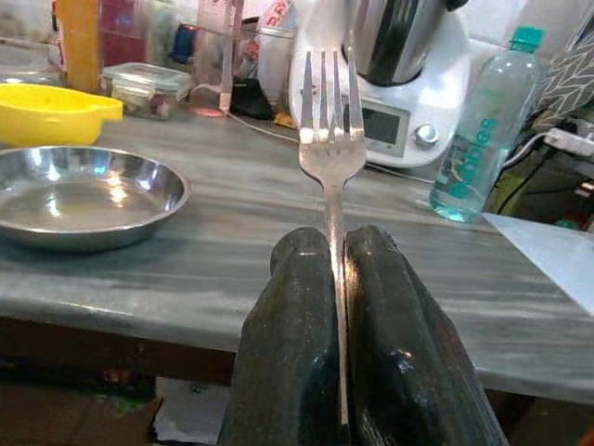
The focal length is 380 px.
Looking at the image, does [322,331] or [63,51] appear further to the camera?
[63,51]

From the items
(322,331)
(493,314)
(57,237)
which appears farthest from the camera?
(493,314)

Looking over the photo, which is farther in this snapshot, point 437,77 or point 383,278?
point 437,77

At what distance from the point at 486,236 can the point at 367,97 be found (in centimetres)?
29.6

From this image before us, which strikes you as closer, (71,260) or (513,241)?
(71,260)

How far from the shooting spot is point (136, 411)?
908 millimetres

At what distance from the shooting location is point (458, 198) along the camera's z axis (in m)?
0.47

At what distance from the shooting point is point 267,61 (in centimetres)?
75.2

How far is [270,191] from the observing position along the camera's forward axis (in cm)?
43.3

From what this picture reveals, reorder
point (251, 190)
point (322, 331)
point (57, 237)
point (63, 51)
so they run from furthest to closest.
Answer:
point (63, 51) > point (251, 190) > point (57, 237) > point (322, 331)

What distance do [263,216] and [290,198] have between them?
6.6cm

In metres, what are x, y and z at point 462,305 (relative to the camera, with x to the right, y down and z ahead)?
(0.135, 0.073, 0.308)

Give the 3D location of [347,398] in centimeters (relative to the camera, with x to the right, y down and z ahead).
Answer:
(0.9, 3.4, 7.1)

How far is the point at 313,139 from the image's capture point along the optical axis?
0.13 metres

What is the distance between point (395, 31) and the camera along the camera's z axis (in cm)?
57.6

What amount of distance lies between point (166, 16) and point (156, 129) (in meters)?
0.34

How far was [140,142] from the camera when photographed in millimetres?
486

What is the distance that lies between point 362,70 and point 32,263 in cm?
54.8

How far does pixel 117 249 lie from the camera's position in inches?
10.71

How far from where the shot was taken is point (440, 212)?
48.9cm

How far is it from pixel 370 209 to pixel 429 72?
33.7cm

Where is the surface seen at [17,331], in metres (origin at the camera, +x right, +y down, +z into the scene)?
(-0.168, 0.069, 0.226)

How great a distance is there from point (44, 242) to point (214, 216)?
140 mm
